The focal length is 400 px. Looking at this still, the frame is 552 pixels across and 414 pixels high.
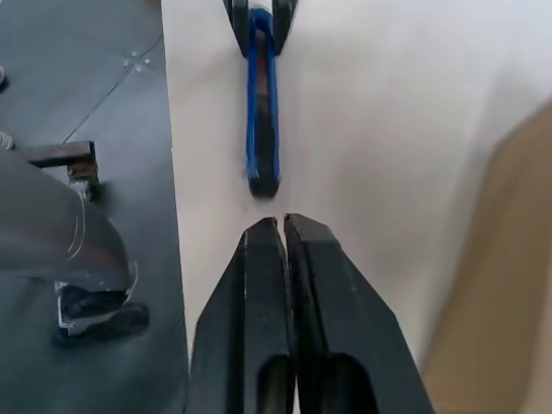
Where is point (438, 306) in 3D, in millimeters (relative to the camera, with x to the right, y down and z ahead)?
(66, 41, 166)

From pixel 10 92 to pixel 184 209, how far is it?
1.139 metres

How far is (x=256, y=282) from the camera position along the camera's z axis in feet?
0.223

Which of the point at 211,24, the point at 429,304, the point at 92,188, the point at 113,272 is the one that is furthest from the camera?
the point at 92,188

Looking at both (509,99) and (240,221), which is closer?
(240,221)

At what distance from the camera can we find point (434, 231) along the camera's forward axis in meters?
0.184

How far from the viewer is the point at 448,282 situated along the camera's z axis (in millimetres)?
170

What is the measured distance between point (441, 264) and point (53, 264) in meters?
0.354

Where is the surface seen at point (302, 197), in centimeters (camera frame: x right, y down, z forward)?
(1.2, -0.4, 18.0)

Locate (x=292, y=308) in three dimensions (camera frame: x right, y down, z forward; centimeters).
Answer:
(0.3, 1.8, 7.1)

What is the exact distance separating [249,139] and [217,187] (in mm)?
28

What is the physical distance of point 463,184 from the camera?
19.7 centimetres

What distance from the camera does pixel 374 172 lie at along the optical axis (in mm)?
192

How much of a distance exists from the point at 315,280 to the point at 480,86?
21.1 cm

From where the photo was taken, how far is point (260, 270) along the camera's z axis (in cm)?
7.1

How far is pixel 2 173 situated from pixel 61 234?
0.274 ft

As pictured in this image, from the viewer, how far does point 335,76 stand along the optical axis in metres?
0.212

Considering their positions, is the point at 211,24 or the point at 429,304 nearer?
the point at 429,304

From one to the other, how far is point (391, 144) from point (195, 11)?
0.420 ft

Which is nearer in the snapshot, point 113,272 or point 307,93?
point 307,93

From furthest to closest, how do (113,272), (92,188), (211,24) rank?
(92,188) > (113,272) > (211,24)

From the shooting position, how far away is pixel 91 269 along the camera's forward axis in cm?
44.0

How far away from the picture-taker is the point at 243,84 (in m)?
0.200
